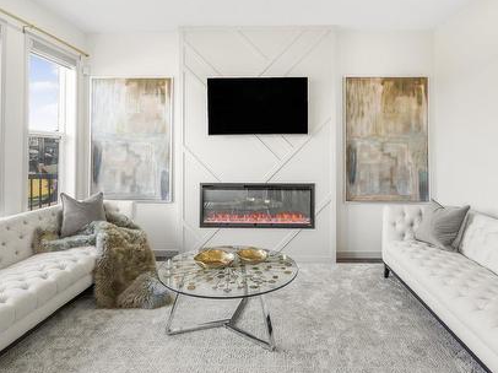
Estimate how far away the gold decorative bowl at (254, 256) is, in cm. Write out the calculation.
Edges: (237, 255), (268, 255)
Actual size ≈ 23.6 cm
Apparent size = 268 − 237 = 31 px
Focal length ≈ 310 px
Distance from the camera = focal length × actual size / apparent size = 310 × 23.6 / 31 = 236.0 cm
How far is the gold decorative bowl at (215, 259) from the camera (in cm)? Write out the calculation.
Edges: (194, 258), (236, 258)
Actual size ≈ 31.4 cm
Apparent size = 236 − 194 = 42 px
Distance from the camera = focal length × actual size / apparent size = 310 × 31.4 / 42 = 231.8 cm
